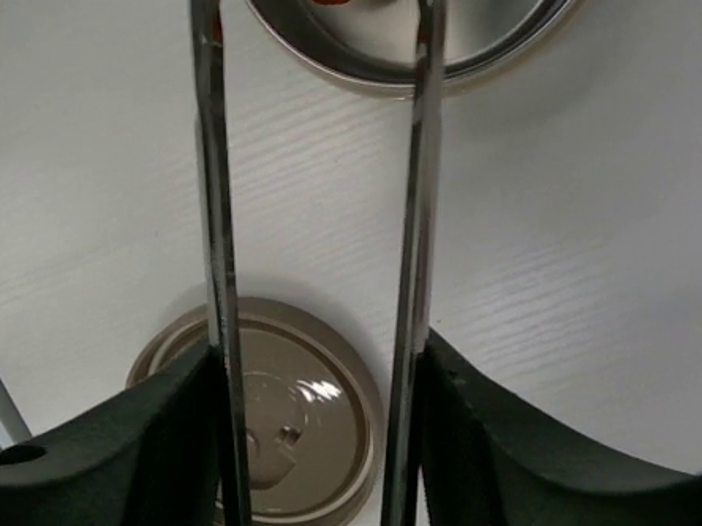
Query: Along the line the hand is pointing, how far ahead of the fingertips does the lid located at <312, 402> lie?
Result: About 4.0 cm along the axis.
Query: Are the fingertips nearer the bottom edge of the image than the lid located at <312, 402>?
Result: No.
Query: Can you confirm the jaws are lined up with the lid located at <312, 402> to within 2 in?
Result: no
